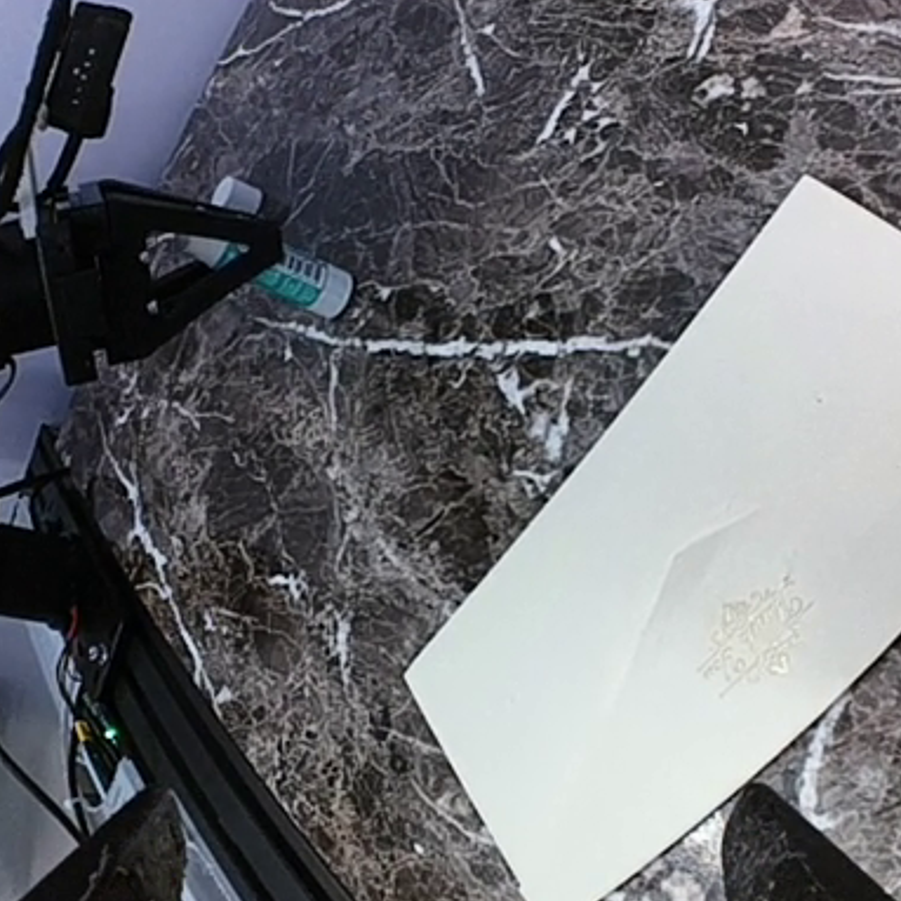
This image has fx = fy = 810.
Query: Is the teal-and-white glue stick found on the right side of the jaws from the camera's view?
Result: No
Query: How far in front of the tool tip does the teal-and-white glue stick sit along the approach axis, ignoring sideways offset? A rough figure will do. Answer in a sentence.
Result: The axial distance from the jaws to the teal-and-white glue stick is 0.29 m.
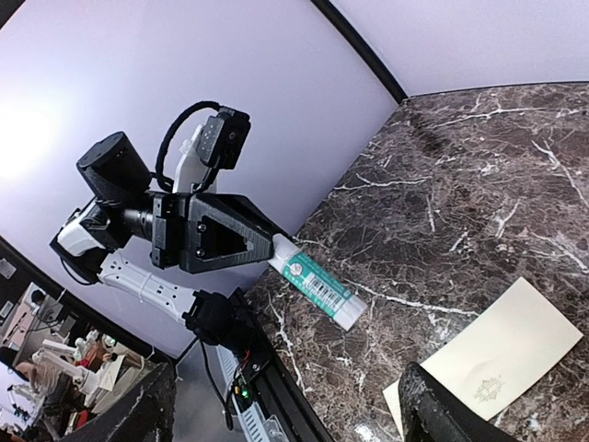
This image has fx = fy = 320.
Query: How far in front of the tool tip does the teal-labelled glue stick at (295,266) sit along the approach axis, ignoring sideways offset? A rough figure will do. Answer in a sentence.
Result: The axial distance from the jaws to the teal-labelled glue stick is 0.13 m.
